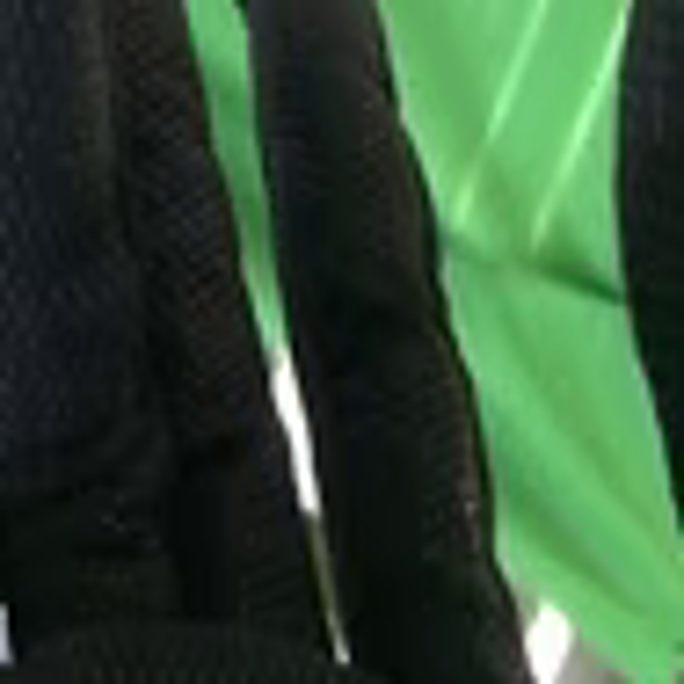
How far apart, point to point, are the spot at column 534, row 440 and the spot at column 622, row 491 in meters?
0.15 m
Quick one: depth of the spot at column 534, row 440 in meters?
1.52 m
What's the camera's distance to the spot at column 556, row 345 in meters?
1.48 m
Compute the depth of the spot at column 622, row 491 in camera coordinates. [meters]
1.53 m
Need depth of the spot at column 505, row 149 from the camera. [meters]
1.41 m
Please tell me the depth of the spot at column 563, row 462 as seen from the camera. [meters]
1.53 m
